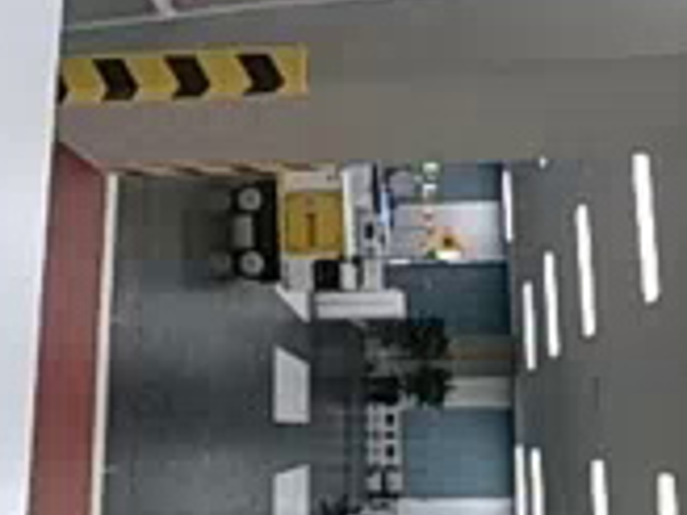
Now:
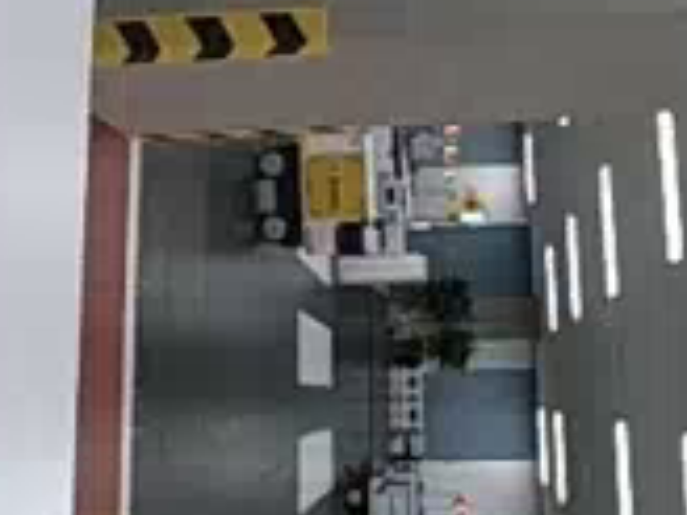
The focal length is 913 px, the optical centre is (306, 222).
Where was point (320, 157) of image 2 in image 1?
[297, 193]
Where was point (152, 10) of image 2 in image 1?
[130, 48]
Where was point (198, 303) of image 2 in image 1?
[173, 337]
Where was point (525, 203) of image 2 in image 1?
[503, 241]
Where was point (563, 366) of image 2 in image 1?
[540, 405]
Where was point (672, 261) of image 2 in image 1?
[648, 301]
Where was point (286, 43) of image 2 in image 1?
[264, 82]
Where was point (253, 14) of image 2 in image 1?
[230, 53]
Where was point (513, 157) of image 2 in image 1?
[492, 195]
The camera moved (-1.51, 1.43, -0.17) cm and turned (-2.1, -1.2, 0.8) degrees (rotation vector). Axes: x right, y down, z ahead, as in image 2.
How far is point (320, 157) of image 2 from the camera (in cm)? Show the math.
Same point in image 1: (297, 193)
Lens distortion: small
Corrected for the turn = (297, 193) rotated by (2.1, 1.2, -0.8) degrees = (315, 159)
Parallax in x = 315 - 320 = -5 px, too small to triangulate
Depth by eye ≈ 526.9 cm
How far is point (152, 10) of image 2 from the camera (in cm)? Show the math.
Same point in image 1: (130, 48)
Lens distortion: small
Corrected for the turn = (130, 48) rotated by (2.1, 1.2, -0.8) degrees = (146, 16)
Parallax in x = 146 - 152 = -6 px, too small to triangulate
Depth by eye ≈ 231.3 cm
